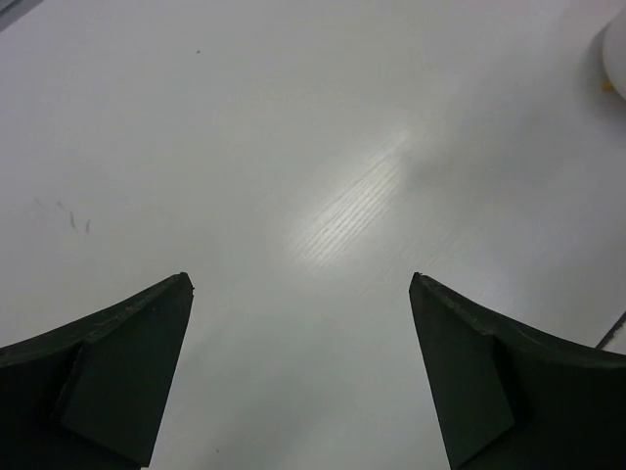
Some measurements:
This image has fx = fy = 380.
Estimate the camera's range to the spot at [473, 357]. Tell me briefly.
Looks like 90 millimeters.
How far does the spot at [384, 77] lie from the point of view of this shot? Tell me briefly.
Looks like 435 millimeters.
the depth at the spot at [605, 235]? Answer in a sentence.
It's about 425 millimeters away.
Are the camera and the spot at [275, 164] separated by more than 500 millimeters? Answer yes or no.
No
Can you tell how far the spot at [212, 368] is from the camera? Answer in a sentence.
That's 381 millimeters.
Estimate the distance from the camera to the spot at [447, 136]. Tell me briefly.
Close to 430 millimeters.
